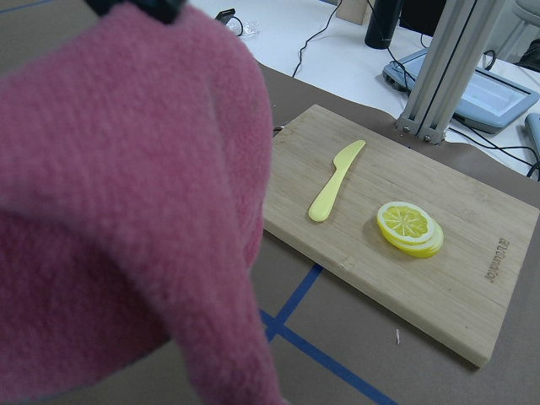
200 millimetres — is the surface at x=402, y=184 closer than that to the camera?
=> No
260 millimetres — is the surface at x=188, y=322 closer than that to the camera?
=> Yes
1000 millimetres — is the surface at x=450, y=151 closer than that to the camera?
=> Yes
200 millimetres — is the surface at x=57, y=189 closer than that to the camera?
=> Yes
210 millimetres — is the surface at x=57, y=129 closer than that to the camera?
=> Yes
